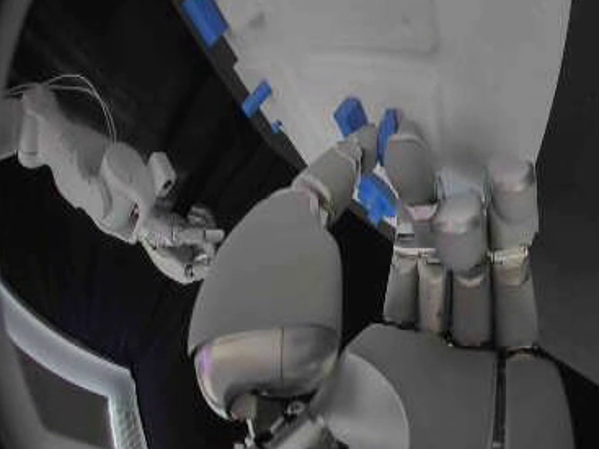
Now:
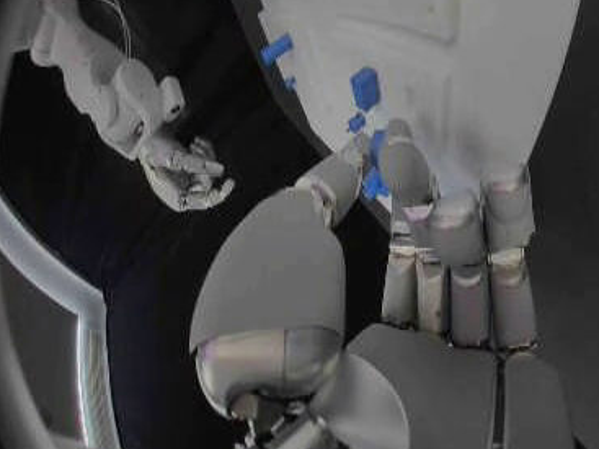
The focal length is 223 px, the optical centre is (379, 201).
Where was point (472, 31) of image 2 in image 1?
[454, 33]
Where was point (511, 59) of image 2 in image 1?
[502, 52]
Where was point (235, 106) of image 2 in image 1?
[229, 160]
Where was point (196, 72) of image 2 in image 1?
[185, 136]
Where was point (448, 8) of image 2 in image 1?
[424, 16]
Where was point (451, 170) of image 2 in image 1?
[455, 179]
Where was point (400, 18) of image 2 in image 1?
[375, 39]
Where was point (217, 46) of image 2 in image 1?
[201, 105]
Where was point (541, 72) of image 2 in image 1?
[537, 59]
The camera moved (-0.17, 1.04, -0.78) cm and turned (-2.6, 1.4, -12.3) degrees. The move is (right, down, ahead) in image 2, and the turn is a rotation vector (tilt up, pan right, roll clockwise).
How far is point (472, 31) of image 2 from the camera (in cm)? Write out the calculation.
Same point in image 1: (454, 33)
Lens distortion: too large to triangulate
Depth by eye ≈ 8.4 cm
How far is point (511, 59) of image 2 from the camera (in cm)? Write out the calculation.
Same point in image 1: (502, 52)
Lens distortion: too large to triangulate
Depth by eye ≈ 7.8 cm
